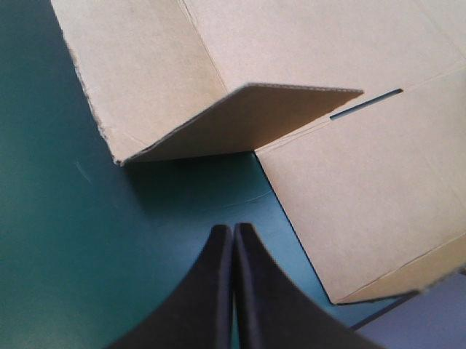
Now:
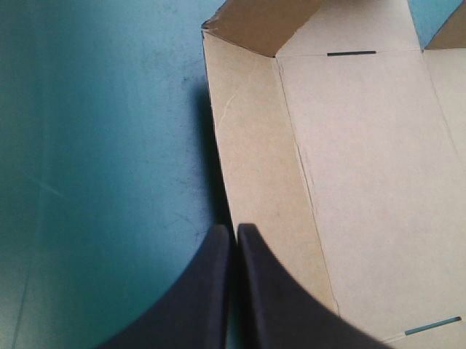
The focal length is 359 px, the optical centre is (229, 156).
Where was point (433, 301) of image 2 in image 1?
[360, 77]
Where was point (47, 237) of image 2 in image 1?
out of view
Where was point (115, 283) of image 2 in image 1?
out of view
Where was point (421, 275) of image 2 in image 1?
[339, 55]
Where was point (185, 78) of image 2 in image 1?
out of view
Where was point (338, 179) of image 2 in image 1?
out of view
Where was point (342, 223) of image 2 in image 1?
[230, 24]
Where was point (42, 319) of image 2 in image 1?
out of view
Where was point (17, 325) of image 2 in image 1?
out of view
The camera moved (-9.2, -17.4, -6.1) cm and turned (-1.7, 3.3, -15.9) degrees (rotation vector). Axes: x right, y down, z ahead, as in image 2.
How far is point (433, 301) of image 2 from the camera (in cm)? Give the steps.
In image 1: (360, 77)
Lens distortion: small
Corrected for the turn = (360, 77) rotated by (1.7, -3.3, 15.9) degrees = (356, 103)
Disparity in y = 103 - 301 = -198 px
Pixels from centre = 103 - 156 = -53 px
Depth = (focal length · move down - pixels from centre · move ahead) / disparity = (359 · (-17.4) - (-53) · (-6.1)) / (-198) = (-6246.6 - 323.3) / (-198) = -6569.9 / (-198) = 33.2 cm
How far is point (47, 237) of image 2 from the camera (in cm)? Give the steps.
In image 1: out of view, so can't triangulate
Depth by eye ≈ 29.0 cm
